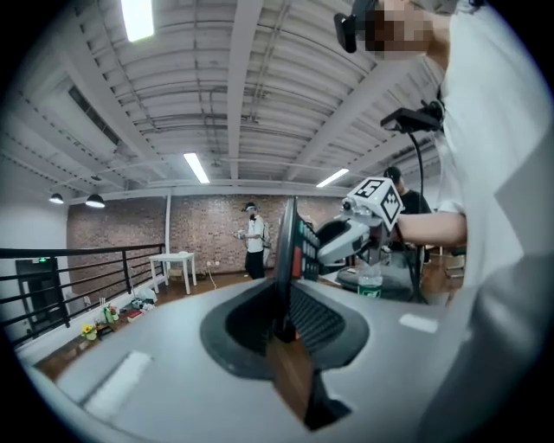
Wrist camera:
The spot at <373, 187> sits 0.21 meters from the camera.
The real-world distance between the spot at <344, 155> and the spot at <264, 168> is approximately 2.21 meters.
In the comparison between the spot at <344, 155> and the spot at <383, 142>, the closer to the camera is the spot at <383, 142>.
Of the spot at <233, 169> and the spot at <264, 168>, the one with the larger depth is the spot at <264, 168>.
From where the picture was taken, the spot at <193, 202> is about 3.32 meters away.
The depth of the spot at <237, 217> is 3.68 meters.
